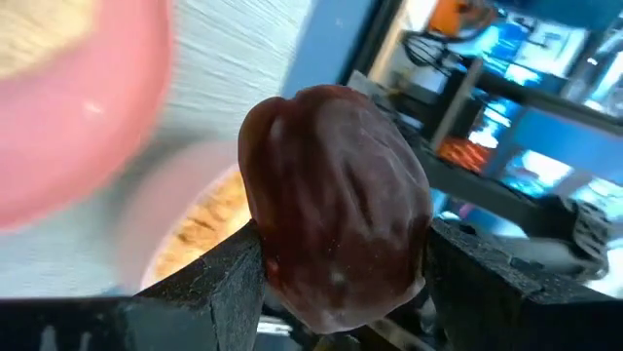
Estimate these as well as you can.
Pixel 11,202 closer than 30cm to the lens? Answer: Yes.
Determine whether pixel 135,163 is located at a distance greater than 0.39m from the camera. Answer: No.
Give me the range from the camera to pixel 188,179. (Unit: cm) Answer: 21cm.
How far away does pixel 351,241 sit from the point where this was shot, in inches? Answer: 3in.
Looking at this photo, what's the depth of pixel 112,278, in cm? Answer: 29cm.
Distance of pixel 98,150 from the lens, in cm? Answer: 20cm.
